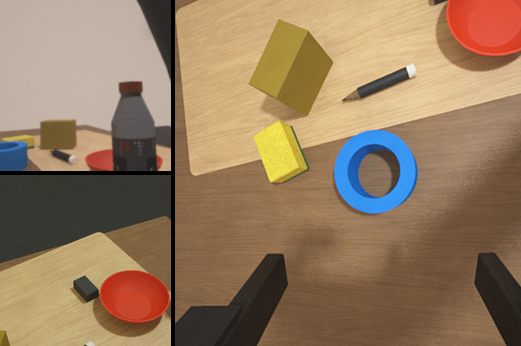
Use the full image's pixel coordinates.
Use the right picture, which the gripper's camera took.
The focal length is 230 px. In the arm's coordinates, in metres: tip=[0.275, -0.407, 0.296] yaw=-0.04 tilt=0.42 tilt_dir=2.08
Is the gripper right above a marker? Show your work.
Marker: at (382, 83)
Spot straight below the gripper: (414, 218)
Offset right in the image ~ -0.042 m
Offset up in the image ~ 0.207 m
Image right, in the arm's axes = (cos(yaw), sin(yaw)) = (cos(-0.04), sin(-0.04)) = (0.999, -0.040)
Image up, in the arm's axes = (-sin(yaw), cos(yaw)) = (0.040, 0.999)
Move = offset right * image right + offset up * image up = -0.042 * (0.999, -0.040) + 0.207 * (0.040, 0.999) = (-0.034, 0.208) m
New position = tip + move = (0.275, -0.407) + (-0.034, 0.208) = (0.241, -0.199) m
Distance to move = sqrt((-0.034)**2 + 0.208**2) = 0.211 m
Lined up (within 0.02 m)? 0.211 >= 0.02, so no
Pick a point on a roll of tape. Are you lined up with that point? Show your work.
Roll of tape: at (352, 164)
Spot straight below the gripper: (414, 218)
Offset right in the image ~ -0.086 m
Offset up in the image ~ 0.082 m
Image right, in the arm's axes = (cos(yaw), sin(yaw)) = (cos(-0.04), sin(-0.04)) = (0.999, -0.040)
Image up, in the arm's axes = (-sin(yaw), cos(yaw)) = (0.040, 0.999)
Move = offset right * image right + offset up * image up = -0.086 * (0.999, -0.040) + 0.082 * (0.040, 0.999) = (-0.083, 0.085) m
New position = tip + move = (0.275, -0.407) + (-0.083, 0.085) = (0.192, -0.322) m
Distance to move = sqrt((-0.083)**2 + 0.085**2) = 0.119 m
Lined up (within 0.02 m)? 0.119 >= 0.02, so no
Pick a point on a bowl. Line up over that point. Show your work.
Bowl: at (500, 24)
Spot straight below the gripper: (414, 218)
Offset right in the image ~ 0.129 m
Offset up in the image ~ 0.281 m
Image right, in the arm's axes = (cos(yaw), sin(yaw)) = (cos(-0.04), sin(-0.04)) = (0.999, -0.040)
Image up, in the arm's axes = (-sin(yaw), cos(yaw)) = (0.040, 0.999)
Move = offset right * image right + offset up * image up = 0.129 * (0.999, -0.040) + 0.281 * (0.040, 0.999) = (0.140, 0.276) m
New position = tip + move = (0.275, -0.407) + (0.140, 0.276) = (0.415, -0.131) m
Distance to move = sqrt(0.140**2 + 0.276**2) = 0.309 m
Lined up before moving (within 0.02 m)? 0.309 >= 0.02, so no
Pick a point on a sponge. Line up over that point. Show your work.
Sponge: at (281, 152)
Spot straight below the gripper: (414, 218)
Offset right in the image ~ -0.204 m
Offset up in the image ~ 0.104 m
Image right, in the arm's axes = (cos(yaw), sin(yaw)) = (cos(-0.04), sin(-0.04)) = (0.999, -0.040)
Image up, in the arm's axes = (-sin(yaw), cos(yaw)) = (0.040, 0.999)
Move = offset right * image right + offset up * image up = -0.204 * (0.999, -0.040) + 0.104 * (0.040, 0.999) = (-0.200, 0.112) m
New position = tip + move = (0.275, -0.407) + (-0.200, 0.112) = (0.075, -0.295) m
Distance to move = sqrt((-0.200)**2 + 0.112**2) = 0.229 m
Lined up before moving (within 0.02 m)? 0.229 >= 0.02, so no
